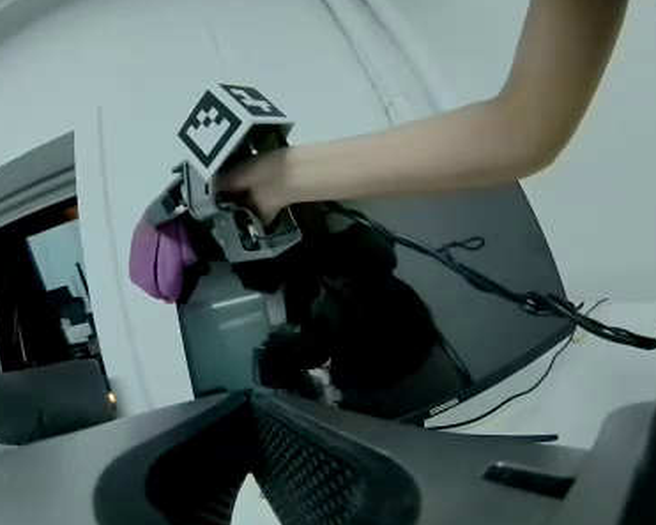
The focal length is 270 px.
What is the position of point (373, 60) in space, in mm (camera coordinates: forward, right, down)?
(847, 200, -711)

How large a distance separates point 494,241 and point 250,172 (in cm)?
40.5

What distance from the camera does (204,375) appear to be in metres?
0.30

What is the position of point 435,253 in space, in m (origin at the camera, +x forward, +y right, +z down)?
(0.408, 0.163, -0.013)

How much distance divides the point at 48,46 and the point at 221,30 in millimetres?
896

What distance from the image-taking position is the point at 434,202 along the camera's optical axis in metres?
0.43

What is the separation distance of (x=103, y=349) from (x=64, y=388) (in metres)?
0.16

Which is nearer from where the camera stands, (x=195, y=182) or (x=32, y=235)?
(x=195, y=182)

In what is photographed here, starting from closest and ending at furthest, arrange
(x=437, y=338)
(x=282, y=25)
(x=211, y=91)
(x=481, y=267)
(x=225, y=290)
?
1. (x=211, y=91)
2. (x=225, y=290)
3. (x=437, y=338)
4. (x=481, y=267)
5. (x=282, y=25)

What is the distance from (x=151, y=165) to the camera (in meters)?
0.69

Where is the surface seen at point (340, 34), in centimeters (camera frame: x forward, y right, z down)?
(94.1, 10.7, -94.7)

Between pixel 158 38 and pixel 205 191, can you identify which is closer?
pixel 205 191

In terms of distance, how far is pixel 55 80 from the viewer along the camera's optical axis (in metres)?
0.60

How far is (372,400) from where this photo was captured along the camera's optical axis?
335mm

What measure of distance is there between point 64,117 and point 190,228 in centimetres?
98.2

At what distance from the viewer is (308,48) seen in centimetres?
89.2

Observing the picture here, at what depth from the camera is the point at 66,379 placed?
0.46 meters

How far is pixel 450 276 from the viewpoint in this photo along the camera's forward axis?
1.324 ft

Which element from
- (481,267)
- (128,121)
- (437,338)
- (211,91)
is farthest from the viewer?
(128,121)

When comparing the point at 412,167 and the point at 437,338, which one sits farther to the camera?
the point at 437,338

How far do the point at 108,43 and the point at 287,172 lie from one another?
4.214 feet

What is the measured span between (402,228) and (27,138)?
51.48 inches

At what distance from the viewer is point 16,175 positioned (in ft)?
1.90
